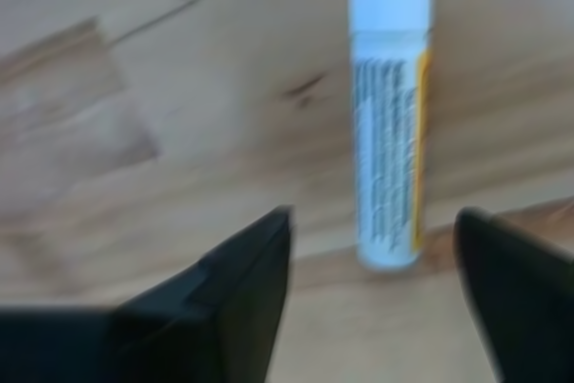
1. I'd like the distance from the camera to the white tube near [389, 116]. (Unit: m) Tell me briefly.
About 0.097 m from the camera.
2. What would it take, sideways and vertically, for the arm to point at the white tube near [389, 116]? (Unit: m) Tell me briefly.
Move 0.000 m right and 0.031 m up to align with the white tube near [389, 116].
